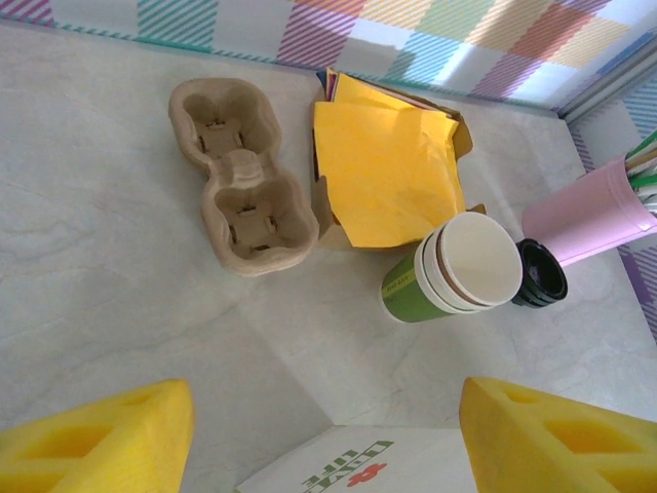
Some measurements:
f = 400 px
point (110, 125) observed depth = 16.8 inches
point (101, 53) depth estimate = 17.9 inches
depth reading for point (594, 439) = 2.7 inches
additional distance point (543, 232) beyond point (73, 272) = 8.5 inches
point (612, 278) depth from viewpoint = 25.4 inches
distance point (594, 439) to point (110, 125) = 18.9 inches
